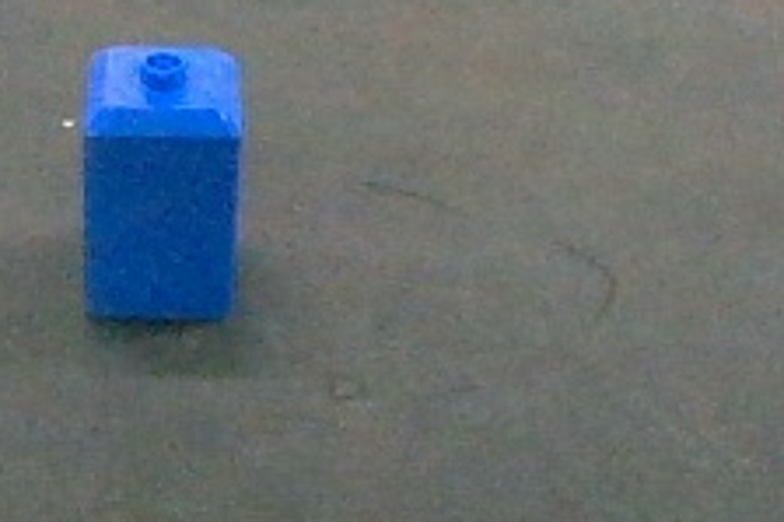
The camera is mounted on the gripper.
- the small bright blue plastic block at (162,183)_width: 1.8in
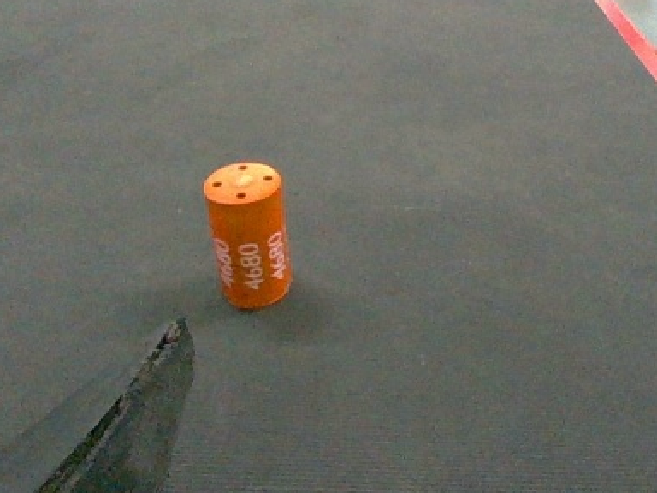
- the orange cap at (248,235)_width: 1.6in
